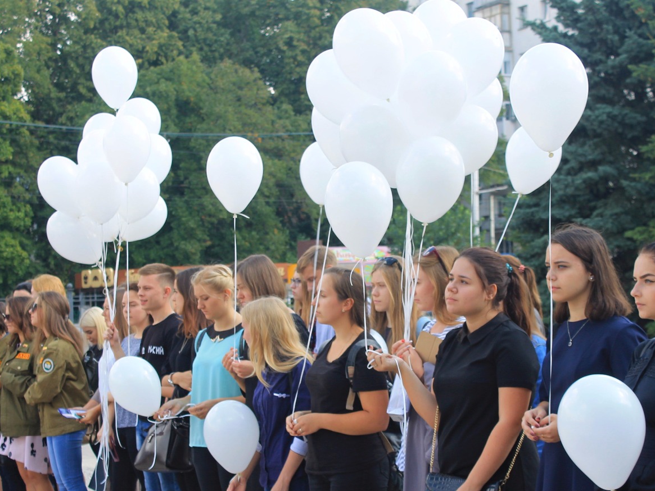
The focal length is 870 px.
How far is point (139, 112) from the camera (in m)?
6.16
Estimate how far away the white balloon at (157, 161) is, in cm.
624.2
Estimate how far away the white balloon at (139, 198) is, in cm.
591.4
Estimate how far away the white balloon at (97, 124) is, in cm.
639.8
